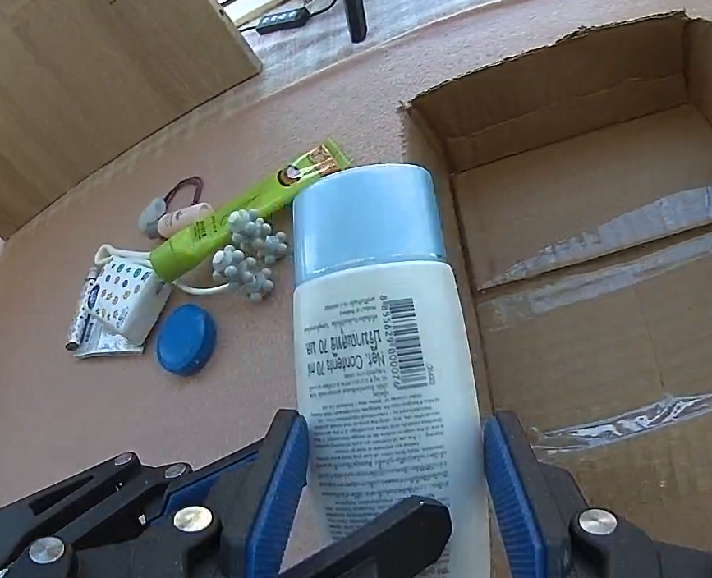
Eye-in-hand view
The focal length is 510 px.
[request] Can you tell me which is farther away, the point at (372, 360) or the point at (32, 170)?
[reply] the point at (32, 170)
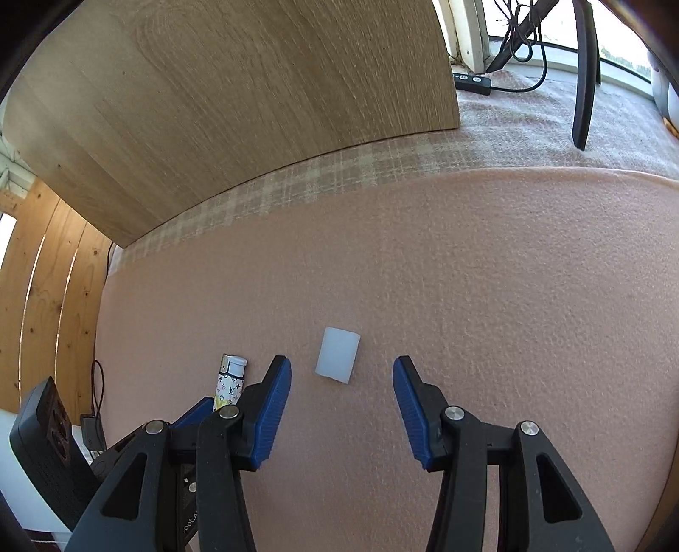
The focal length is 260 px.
[request] Can you tell me which is farther away, the point at (250, 166) or the point at (466, 372)?
[reply] the point at (250, 166)
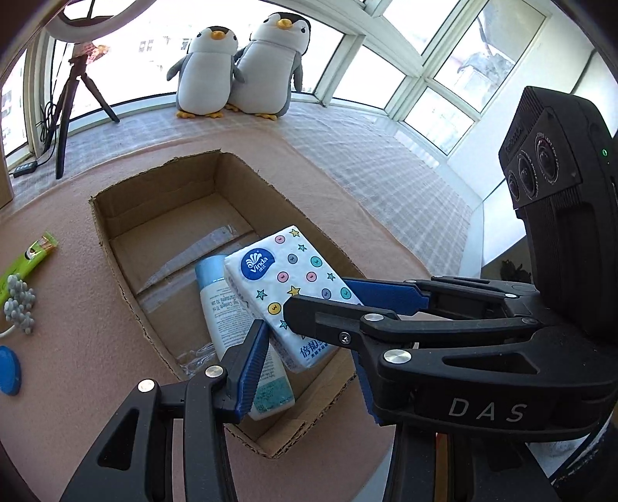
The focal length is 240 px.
[request] Can you tell me which is farther away, the point at (440, 121) or the point at (199, 170)?
[reply] the point at (440, 121)
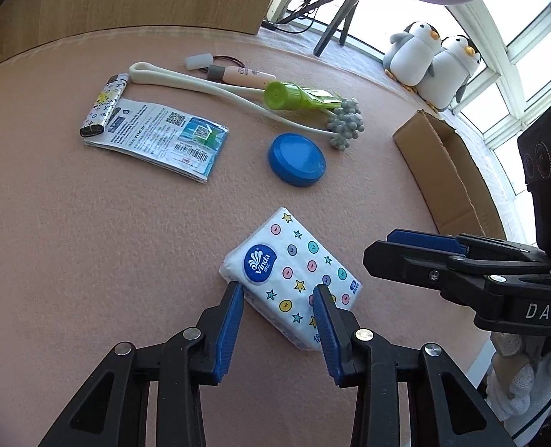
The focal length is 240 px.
[request] Can you tell me which is farther away, the point at (260, 300) or the point at (263, 163)?
[reply] the point at (263, 163)
